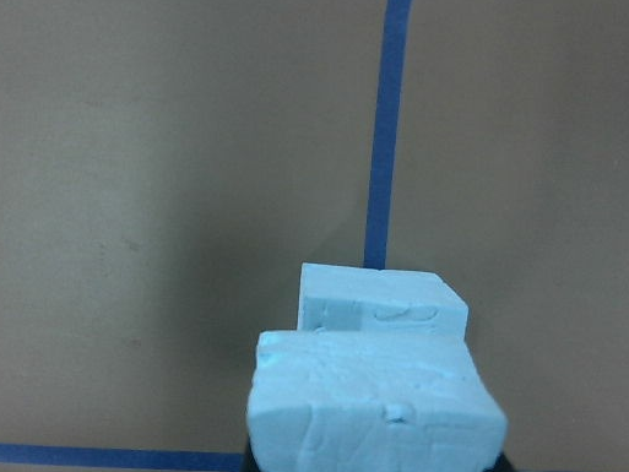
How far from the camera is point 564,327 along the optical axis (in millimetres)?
265

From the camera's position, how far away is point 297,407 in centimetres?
13.3

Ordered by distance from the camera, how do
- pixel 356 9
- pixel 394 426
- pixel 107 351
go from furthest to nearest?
pixel 107 351
pixel 356 9
pixel 394 426

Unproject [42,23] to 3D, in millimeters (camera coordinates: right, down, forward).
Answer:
(-116, -90, 244)

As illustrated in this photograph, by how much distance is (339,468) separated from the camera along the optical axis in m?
0.134

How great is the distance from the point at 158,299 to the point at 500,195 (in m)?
0.163

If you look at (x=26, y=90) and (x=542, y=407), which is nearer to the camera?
(x=26, y=90)

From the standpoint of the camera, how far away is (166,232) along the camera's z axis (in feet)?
0.845

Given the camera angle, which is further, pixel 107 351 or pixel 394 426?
pixel 107 351

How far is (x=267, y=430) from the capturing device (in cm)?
13.3

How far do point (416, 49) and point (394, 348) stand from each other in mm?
142

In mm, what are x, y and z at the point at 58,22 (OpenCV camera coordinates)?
(-109, -91, 244)

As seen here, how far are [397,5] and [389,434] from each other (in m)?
0.182

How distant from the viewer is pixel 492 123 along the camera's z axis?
250 mm

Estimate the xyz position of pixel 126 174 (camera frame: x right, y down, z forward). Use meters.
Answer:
(-0.083, -0.027, 0.254)

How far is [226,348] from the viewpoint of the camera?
266mm

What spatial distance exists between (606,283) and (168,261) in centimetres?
20.2

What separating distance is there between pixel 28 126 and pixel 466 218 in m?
0.198

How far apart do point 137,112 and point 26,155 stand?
5.3 cm

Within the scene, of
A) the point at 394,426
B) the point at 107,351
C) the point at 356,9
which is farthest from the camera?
the point at 107,351

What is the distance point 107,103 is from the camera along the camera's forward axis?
0.249 m

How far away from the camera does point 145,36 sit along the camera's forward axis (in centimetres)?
24.4

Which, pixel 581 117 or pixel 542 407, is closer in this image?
pixel 581 117
